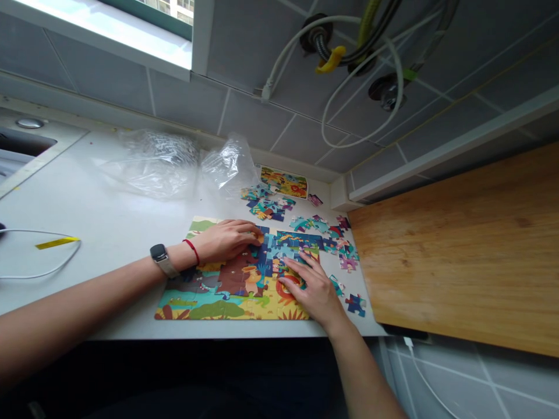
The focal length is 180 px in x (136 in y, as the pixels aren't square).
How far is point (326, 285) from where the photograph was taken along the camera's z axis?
1.101 ft

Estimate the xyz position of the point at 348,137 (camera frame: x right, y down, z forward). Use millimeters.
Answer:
(172, -240, 457)

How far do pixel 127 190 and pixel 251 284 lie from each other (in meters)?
0.35

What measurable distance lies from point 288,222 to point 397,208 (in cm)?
27.3

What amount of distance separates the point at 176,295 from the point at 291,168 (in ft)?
1.67

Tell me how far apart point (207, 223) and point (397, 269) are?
0.44 metres

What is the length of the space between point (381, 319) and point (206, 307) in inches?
14.83

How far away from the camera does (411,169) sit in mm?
409

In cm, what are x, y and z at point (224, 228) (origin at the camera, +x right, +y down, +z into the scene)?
(-10.6, 4.7, 33.9)

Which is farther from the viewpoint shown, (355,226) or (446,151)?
(355,226)

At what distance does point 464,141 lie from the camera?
13.06 inches

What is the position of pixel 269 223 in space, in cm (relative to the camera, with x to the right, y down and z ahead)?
(-2.5, 4.6, 45.1)

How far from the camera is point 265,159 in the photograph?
0.55m

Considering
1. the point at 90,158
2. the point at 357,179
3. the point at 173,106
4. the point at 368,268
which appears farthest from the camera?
the point at 357,179

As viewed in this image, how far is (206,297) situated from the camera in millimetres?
317

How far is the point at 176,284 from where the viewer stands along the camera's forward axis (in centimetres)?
30.5

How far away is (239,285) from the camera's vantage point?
1.137ft

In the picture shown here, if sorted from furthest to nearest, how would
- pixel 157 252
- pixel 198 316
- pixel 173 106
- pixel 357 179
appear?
pixel 357 179 → pixel 173 106 → pixel 198 316 → pixel 157 252

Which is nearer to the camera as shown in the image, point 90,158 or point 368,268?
point 90,158

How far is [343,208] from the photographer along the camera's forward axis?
1.856 ft

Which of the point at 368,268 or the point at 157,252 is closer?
the point at 157,252

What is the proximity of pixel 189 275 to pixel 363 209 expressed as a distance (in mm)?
496

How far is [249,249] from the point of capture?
0.39 metres
